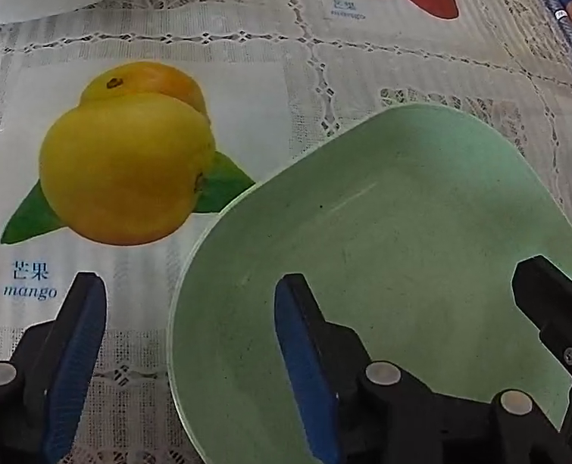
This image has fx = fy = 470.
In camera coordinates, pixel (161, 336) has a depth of 13.1 centimetres.
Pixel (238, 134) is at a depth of 15.5 centimetres.
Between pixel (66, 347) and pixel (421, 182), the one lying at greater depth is pixel (421, 182).
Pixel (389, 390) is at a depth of 8.1 centimetres.
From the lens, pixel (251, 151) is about 15.4 centimetres away.
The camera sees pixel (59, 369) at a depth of 7.7 centimetres.
